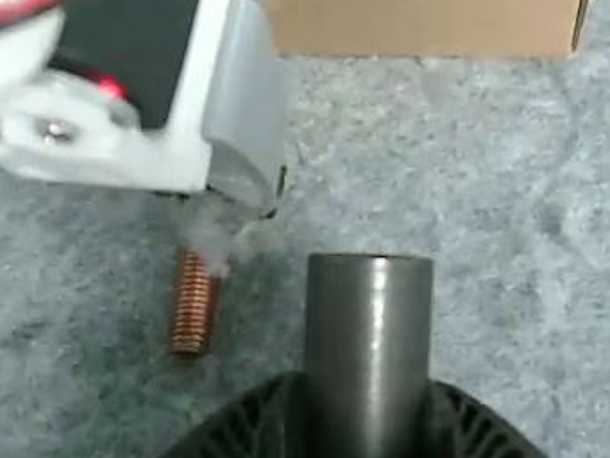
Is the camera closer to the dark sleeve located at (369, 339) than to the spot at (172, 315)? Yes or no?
Yes
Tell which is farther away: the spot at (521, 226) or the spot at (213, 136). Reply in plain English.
The more distant is the spot at (521, 226).
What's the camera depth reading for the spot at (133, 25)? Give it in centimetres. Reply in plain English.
Roughly 11.6 centimeters from the viewpoint.
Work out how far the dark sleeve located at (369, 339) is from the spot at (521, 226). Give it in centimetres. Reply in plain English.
Close to 9.9 centimeters.
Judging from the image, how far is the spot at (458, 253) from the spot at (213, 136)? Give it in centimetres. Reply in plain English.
Looks like 8.2 centimeters.
